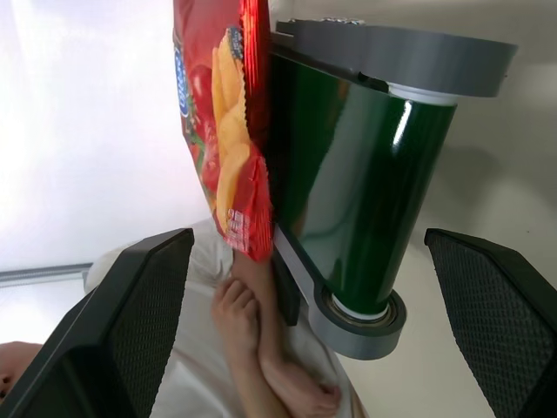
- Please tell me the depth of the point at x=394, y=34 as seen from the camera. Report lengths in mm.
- 70 mm.
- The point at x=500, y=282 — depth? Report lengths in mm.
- 69 mm.
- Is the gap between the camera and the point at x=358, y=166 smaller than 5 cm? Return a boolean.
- False
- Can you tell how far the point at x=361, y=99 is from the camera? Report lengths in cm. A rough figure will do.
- 8 cm.
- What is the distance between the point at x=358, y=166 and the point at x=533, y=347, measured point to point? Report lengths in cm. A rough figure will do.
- 5 cm.
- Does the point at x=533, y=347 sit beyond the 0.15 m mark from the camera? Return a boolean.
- False
